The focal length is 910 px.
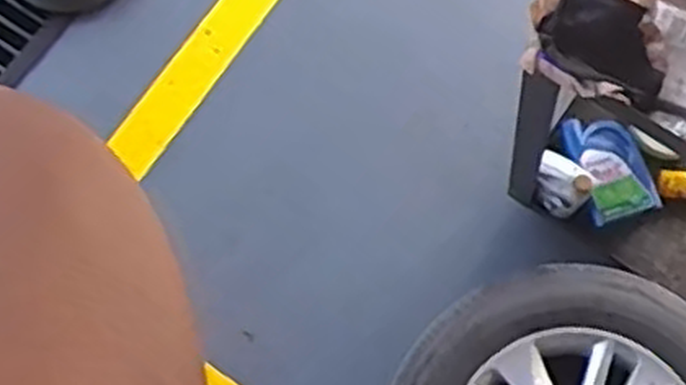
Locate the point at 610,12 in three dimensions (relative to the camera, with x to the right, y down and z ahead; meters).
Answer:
(0.278, -0.187, 0.911)

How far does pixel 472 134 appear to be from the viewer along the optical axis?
5.730ft

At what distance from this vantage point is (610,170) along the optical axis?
1.58 metres

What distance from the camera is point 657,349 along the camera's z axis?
145.9 centimetres

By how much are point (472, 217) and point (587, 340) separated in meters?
0.34

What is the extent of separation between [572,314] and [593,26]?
68.4 cm

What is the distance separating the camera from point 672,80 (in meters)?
0.92

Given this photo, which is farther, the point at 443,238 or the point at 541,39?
the point at 443,238

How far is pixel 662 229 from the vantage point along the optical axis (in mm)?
1616

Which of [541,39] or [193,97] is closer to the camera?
[541,39]

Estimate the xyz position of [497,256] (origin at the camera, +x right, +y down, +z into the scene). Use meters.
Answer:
(0.291, 0.121, 1.706)

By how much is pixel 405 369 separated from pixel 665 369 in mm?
421

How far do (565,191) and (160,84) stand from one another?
2.684 feet

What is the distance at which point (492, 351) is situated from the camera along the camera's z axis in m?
1.49

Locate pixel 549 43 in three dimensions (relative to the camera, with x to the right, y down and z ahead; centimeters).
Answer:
(20.8, -15.0, 89.4)

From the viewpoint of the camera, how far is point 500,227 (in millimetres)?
1708

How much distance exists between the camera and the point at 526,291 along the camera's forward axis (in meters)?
1.49

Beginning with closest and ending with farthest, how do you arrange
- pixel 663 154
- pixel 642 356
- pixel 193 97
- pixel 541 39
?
pixel 541 39, pixel 642 356, pixel 663 154, pixel 193 97

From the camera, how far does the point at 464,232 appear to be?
171.9 centimetres

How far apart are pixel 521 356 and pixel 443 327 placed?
135mm

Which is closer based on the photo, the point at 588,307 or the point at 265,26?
the point at 588,307

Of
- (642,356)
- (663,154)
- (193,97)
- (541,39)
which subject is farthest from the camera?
(193,97)

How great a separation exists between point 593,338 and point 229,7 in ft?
3.07
